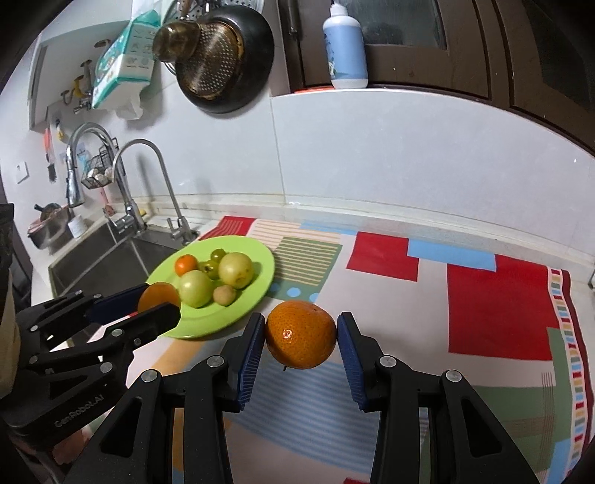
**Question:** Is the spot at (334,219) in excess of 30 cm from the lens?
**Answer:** Yes

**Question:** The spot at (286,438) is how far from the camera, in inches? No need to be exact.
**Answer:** 6 in

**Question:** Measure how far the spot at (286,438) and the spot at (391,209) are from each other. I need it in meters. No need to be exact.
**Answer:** 0.34 m

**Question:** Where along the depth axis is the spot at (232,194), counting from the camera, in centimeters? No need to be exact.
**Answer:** 47 cm

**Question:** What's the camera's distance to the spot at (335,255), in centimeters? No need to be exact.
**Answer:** 34 cm

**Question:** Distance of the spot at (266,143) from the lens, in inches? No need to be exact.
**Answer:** 14 in

